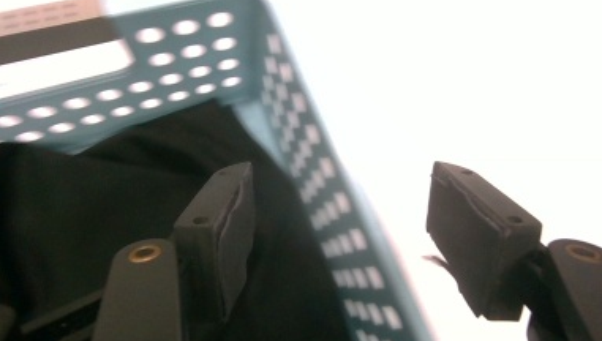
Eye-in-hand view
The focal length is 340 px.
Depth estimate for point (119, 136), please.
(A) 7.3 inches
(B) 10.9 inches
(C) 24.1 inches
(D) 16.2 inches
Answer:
(A) 7.3 inches
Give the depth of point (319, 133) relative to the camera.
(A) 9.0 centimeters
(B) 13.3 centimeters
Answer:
(B) 13.3 centimeters
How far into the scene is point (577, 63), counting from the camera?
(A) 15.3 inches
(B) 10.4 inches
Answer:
(B) 10.4 inches
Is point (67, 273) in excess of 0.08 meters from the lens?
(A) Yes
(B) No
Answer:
(A) Yes
